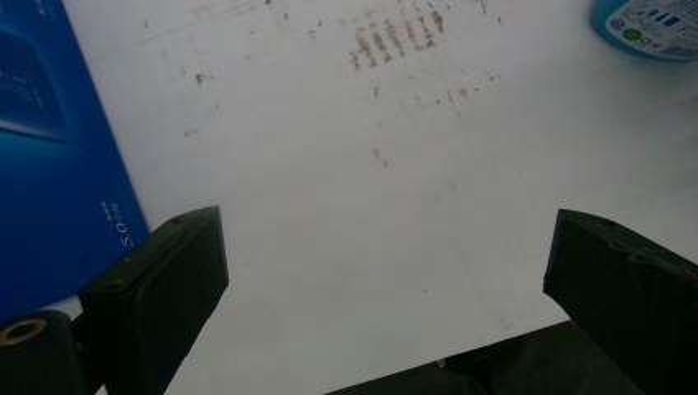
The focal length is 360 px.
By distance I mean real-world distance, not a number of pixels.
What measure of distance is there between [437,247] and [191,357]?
0.209 metres

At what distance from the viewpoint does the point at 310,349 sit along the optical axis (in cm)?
27.4

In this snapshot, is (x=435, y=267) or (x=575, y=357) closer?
(x=435, y=267)

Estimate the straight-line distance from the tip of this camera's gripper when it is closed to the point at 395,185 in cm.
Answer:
15.5

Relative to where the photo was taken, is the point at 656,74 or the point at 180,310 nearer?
the point at 180,310

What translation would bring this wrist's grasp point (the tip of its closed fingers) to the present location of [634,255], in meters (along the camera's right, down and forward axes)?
(0.044, 0.003, -0.047)

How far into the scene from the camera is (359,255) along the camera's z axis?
0.883 ft

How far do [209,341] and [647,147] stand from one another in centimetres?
35.8

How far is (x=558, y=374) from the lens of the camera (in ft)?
1.253

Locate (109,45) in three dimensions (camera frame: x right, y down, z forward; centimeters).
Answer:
(-18.2, -11.6, 26.9)

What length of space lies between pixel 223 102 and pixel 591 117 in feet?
0.890

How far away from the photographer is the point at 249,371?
0.909 feet

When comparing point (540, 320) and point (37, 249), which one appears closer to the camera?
point (37, 249)

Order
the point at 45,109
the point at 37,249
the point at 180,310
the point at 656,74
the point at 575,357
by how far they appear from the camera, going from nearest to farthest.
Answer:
the point at 180,310, the point at 37,249, the point at 45,109, the point at 656,74, the point at 575,357

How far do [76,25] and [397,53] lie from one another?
24.4 cm

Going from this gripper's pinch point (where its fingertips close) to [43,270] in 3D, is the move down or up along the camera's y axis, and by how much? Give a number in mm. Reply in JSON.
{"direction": "down", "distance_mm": 30}

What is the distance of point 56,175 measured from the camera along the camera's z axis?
0.682 feet

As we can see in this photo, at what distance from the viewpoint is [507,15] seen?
25.7cm

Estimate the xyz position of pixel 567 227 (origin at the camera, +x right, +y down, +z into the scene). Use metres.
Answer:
(0.051, 0.007, 0.084)

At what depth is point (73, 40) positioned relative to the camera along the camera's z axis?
0.866ft

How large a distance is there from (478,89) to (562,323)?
18.9 cm

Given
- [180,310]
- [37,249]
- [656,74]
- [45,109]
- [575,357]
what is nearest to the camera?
[180,310]

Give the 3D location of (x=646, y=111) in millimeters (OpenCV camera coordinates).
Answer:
(214, -63, 256)

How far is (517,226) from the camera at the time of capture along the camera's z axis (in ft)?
0.864

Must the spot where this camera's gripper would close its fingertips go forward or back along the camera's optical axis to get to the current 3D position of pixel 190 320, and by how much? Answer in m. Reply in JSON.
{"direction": "back", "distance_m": 0.034}

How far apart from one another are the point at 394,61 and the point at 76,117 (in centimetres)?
22.3

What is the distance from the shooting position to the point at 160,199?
10.76 inches
